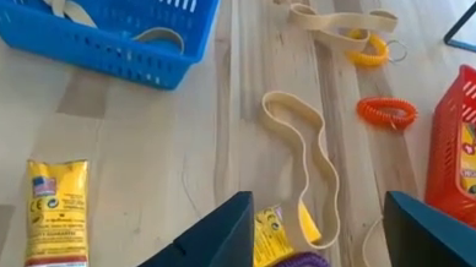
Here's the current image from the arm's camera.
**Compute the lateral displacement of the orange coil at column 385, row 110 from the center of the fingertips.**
85 millimetres to the right

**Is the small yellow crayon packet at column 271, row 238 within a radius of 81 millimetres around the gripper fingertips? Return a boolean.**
False

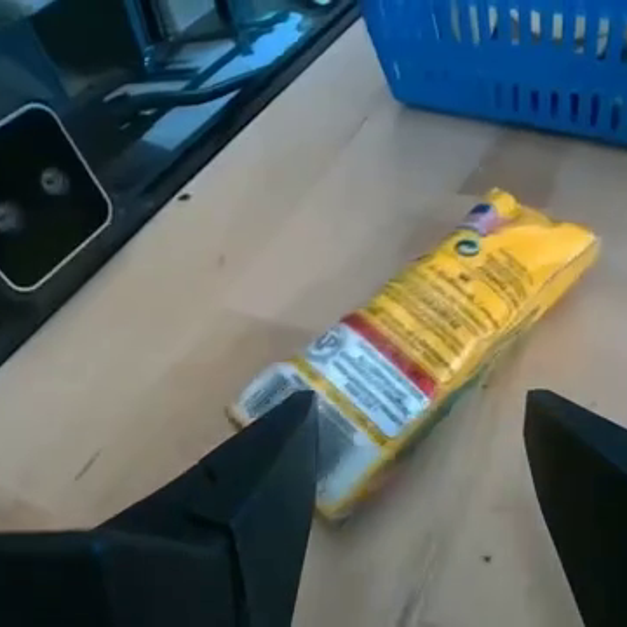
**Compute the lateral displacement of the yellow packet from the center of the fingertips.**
3 millimetres to the left

